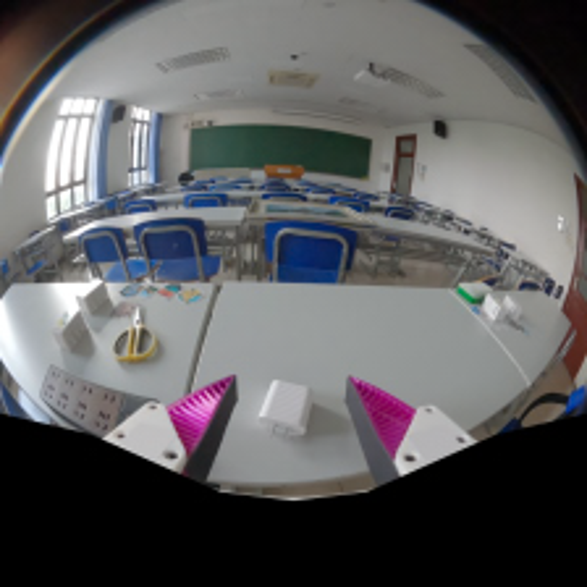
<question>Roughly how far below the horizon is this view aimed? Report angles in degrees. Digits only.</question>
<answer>31</answer>
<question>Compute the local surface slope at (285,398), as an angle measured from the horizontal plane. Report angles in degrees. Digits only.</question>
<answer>7</answer>
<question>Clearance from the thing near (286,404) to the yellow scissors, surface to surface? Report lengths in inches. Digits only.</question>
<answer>7.2</answer>
